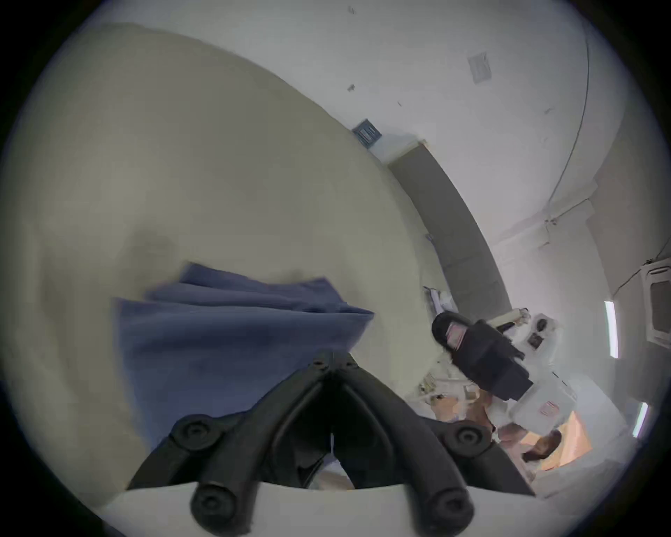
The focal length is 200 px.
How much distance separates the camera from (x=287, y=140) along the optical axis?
0.35 metres

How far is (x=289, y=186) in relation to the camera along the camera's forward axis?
289 mm

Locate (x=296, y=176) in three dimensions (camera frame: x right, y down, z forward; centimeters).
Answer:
(-6.8, -16.2, 31.7)

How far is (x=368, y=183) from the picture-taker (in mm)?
640

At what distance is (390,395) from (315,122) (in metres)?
0.74

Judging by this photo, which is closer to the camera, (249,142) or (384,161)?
(249,142)

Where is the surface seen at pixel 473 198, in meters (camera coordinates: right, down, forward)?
(1.639, -0.851, 1.908)

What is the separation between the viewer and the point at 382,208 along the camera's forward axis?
63.0cm

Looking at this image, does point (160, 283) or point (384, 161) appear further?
point (384, 161)

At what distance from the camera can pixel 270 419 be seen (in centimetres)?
5.2

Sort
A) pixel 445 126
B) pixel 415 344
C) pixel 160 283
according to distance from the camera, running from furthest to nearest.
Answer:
pixel 445 126
pixel 415 344
pixel 160 283

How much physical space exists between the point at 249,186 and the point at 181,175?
8.9cm

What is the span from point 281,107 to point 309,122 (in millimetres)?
116

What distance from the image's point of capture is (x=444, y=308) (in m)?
0.76

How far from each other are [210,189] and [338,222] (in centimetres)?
23.5

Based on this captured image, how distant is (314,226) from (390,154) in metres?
1.25

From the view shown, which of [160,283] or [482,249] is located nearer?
[160,283]

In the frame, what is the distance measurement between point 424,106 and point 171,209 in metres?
1.38

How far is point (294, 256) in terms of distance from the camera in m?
0.24

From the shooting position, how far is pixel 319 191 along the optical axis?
35.6 cm

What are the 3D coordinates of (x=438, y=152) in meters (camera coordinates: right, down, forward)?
(0.797, -0.914, 1.242)

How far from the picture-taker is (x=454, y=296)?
0.87 meters

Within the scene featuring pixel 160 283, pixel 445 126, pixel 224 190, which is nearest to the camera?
pixel 160 283
